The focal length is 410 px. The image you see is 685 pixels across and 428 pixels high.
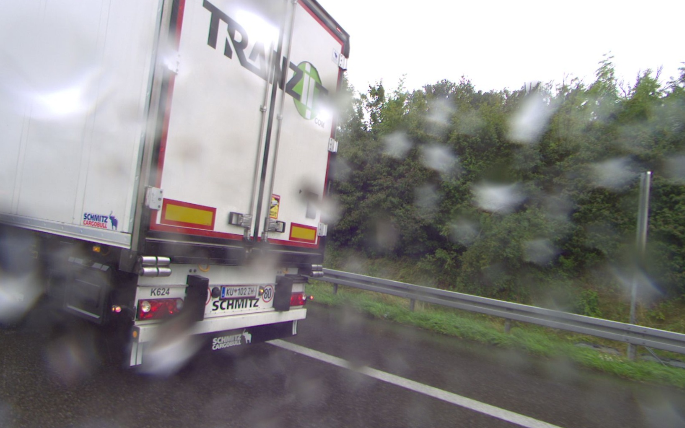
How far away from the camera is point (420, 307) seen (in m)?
9.77

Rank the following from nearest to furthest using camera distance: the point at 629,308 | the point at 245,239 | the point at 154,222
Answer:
the point at 154,222 < the point at 245,239 < the point at 629,308

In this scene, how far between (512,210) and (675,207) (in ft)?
12.2

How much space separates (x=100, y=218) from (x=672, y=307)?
479 inches

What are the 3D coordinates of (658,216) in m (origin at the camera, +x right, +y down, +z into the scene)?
(7.75, 0.07, 10.31)

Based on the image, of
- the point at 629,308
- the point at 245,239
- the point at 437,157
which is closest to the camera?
the point at 245,239

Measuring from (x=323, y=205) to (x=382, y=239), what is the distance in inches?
349

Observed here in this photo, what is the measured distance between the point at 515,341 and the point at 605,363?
141 cm

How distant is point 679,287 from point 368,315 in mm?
7947

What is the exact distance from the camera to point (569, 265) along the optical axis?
448 inches

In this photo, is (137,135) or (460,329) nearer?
(137,135)

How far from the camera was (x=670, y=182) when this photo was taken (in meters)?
10.3

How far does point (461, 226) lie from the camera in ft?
42.8

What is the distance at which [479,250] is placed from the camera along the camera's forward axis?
11065mm

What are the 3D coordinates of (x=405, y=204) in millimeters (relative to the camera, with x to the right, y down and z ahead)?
(2346, -319, 15514)

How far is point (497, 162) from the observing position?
12.4m

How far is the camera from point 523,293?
37.5 ft

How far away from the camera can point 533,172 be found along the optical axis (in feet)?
42.8

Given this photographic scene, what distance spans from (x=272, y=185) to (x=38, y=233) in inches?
85.7

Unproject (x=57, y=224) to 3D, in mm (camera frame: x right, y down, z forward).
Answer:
(-2550, 96, 3654)

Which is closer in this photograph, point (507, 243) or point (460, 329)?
point (460, 329)

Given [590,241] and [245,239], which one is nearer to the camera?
[245,239]

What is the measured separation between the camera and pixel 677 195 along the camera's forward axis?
33.8ft
